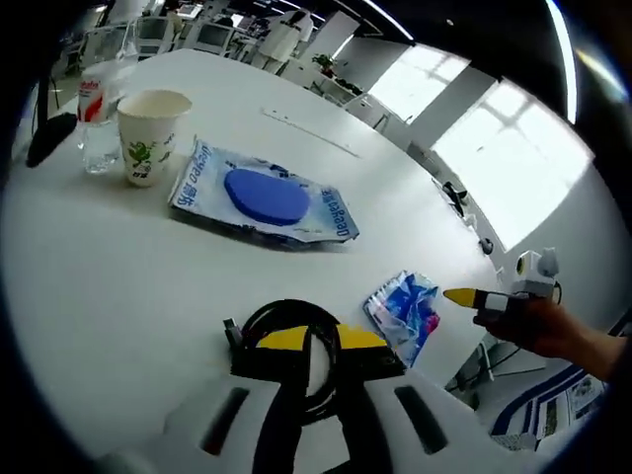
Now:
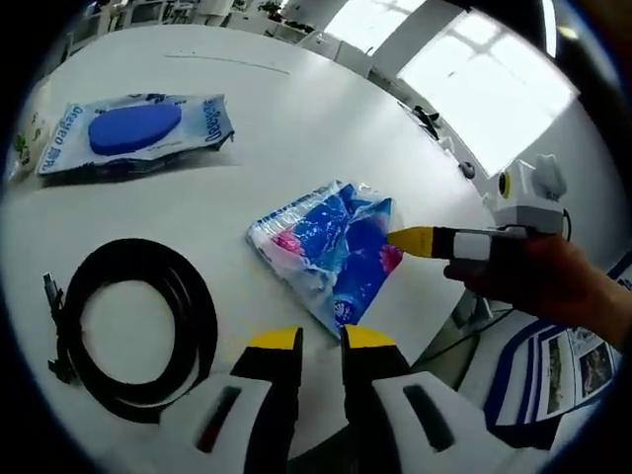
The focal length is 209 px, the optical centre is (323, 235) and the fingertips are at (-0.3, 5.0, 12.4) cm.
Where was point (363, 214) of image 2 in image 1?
[422, 297]
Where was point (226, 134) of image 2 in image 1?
[354, 235]
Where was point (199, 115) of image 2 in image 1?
[322, 204]
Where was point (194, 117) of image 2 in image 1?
[318, 205]
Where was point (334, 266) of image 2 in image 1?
[415, 326]
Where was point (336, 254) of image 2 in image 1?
[414, 319]
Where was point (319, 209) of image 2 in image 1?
[399, 291]
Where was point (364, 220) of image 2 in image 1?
[423, 301]
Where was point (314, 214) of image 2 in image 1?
[396, 294]
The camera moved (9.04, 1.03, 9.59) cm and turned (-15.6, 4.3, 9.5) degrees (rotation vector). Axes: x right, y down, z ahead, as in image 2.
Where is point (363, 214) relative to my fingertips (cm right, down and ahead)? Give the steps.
Match in image 1: (422, 297)
Lens distortion: too large to triangulate
Depth by eye ≈ 18.6 cm
Right of the camera = (x - centre x) × depth / focal length = (363 - 323) × 18.6 / 209 = 3.6 cm
Down from the camera = (y - centre y) × depth / focal length = (214 - 235) × 18.6 / 209 = -1.9 cm
From the fingertips = (right, down, depth) - fingertips = (3.6, -1.9, 18.6) - (-0.3, 5.0, 12.4) = (3.9, -6.9, 6.2) cm
Between the fingers? no
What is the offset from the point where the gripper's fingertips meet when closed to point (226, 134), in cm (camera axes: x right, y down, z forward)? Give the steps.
Match in image 1: (354, 235)
Lens distortion: too large to triangulate
Depth by eye ≈ 14.1 cm
Right of the camera ≈ -7.8 cm
Down from the camera ≈ -8.1 cm
From the fingertips = (right, down, depth) - fingertips = (-7.8, -8.1, 14.1) - (-0.3, 5.0, 12.4) = (-7.5, -13.1, 1.7) cm
Between the fingers? no
